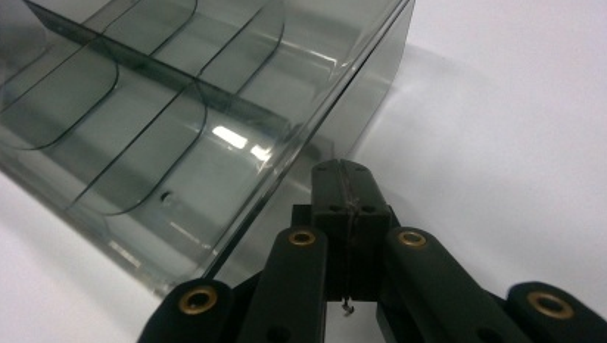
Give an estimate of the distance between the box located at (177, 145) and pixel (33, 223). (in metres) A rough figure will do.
0.07
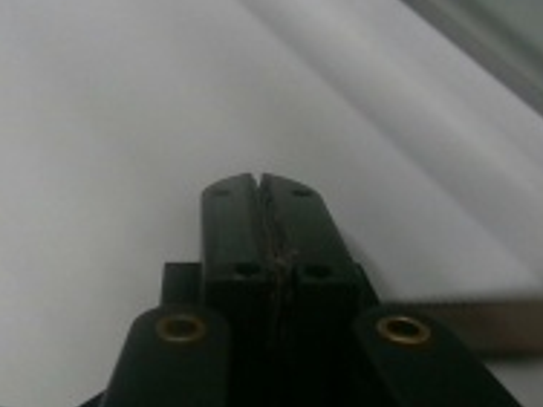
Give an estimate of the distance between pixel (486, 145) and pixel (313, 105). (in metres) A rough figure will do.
0.03
